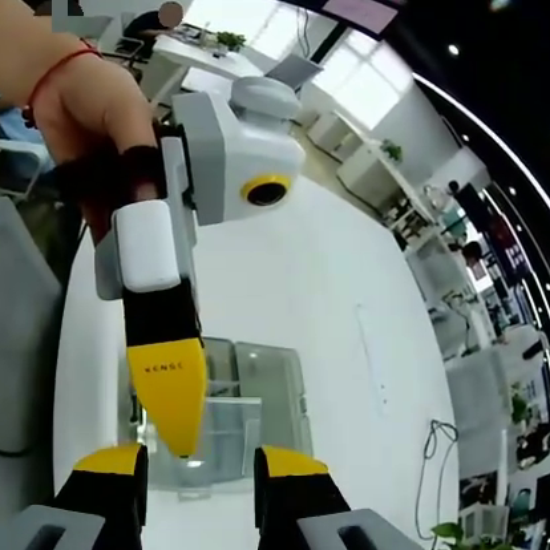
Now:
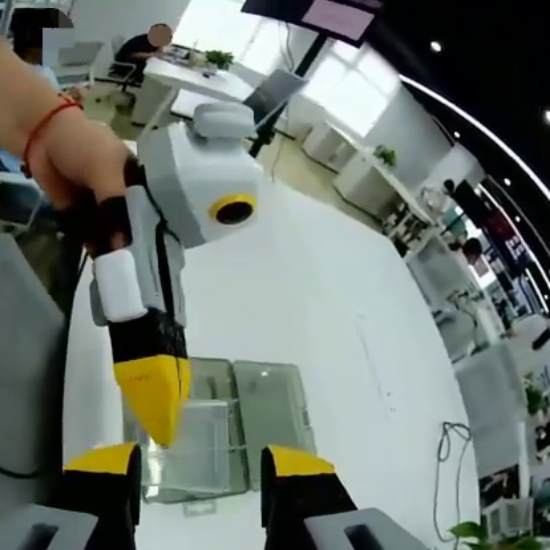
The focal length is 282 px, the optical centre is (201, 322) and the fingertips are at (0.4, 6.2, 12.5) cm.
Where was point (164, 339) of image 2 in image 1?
[194, 316]
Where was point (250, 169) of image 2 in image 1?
[292, 149]
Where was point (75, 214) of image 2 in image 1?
[86, 169]
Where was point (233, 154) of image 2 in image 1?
[272, 131]
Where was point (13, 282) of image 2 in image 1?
[10, 248]
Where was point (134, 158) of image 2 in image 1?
[159, 119]
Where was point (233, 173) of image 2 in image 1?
[275, 150]
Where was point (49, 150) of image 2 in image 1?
[64, 94]
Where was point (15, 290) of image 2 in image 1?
[11, 256]
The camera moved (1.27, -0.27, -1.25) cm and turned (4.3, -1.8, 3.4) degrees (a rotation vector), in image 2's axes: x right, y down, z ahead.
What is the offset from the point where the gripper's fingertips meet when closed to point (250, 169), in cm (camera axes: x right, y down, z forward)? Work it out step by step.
In image 1: (292, 149)
Lens distortion: too large to triangulate
Estimated depth ≈ 13.3 cm
Right of the camera ≈ 2.6 cm
Down from the camera ≈ -8.2 cm
From the fingertips = (right, down, depth) − fingertips = (2.6, -8.2, 13.3) − (0.4, 6.2, 12.5) = (2.2, -14.4, 0.8) cm
Between the fingers? no
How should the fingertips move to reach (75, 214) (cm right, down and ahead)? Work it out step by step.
In image 1: (86, 169)
Lens distortion: too large to triangulate
Estimated depth ≈ 16.1 cm
Right of the camera ≈ -8.2 cm
Down from the camera ≈ -7.0 cm
From the fingertips = (right, down, depth) − fingertips = (-8.2, -7.0, 16.1) − (0.4, 6.2, 12.5) = (-8.6, -13.2, 3.6) cm
Between the fingers? no
